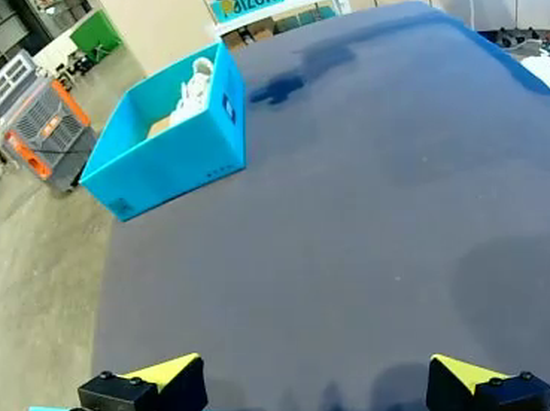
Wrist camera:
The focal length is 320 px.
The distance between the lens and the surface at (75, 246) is 219.0 centimeters.
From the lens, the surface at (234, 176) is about 56.5 centimeters away.
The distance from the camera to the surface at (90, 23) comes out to 569.4 centimeters.
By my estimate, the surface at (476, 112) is 45.3 centimeters from the camera.
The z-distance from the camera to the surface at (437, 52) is 60.6 centimeters.
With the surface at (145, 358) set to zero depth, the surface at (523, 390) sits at -35.0 centimeters.
